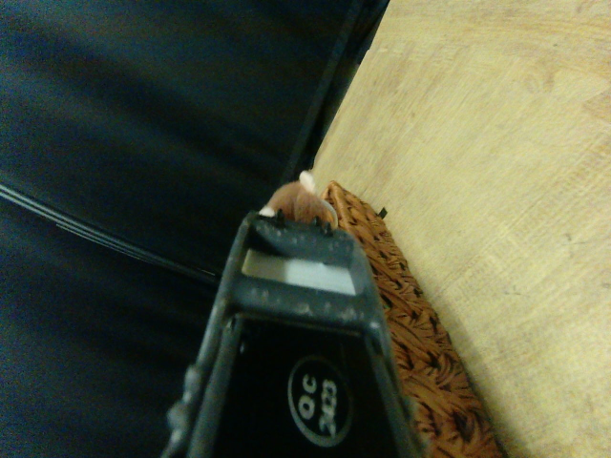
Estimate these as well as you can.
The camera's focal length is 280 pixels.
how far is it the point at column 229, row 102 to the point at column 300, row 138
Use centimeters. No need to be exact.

14 cm

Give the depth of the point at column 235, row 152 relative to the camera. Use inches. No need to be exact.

20 in

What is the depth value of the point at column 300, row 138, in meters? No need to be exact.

0.53 m

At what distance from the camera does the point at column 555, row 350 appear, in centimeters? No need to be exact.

15 cm

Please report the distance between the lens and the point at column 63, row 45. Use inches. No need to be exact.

16 in

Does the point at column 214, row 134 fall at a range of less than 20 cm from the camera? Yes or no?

no

